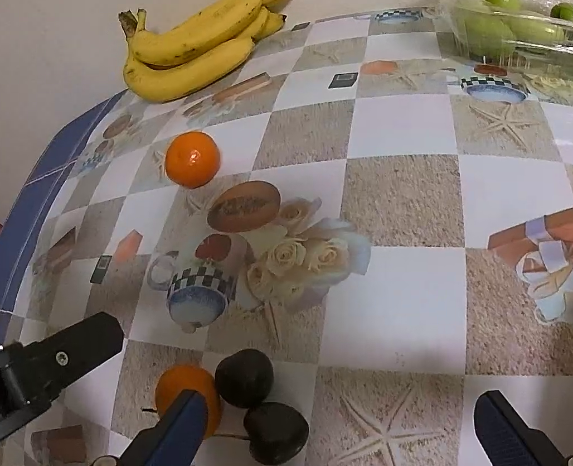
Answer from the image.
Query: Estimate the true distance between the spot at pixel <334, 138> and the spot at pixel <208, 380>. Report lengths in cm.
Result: Just about 16.5 centimetres.
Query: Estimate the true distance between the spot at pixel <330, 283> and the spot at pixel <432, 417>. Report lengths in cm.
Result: Just about 8.1 centimetres.
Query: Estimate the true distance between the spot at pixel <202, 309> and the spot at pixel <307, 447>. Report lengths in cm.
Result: Just about 9.8 centimetres.
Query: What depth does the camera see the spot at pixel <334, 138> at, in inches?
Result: Somewhere near 8.7 inches.
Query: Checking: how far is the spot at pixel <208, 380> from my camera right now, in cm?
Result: The camera is 14.1 centimetres from the spot at pixel <208, 380>.
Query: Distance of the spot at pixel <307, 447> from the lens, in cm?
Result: Around 12.8 centimetres.
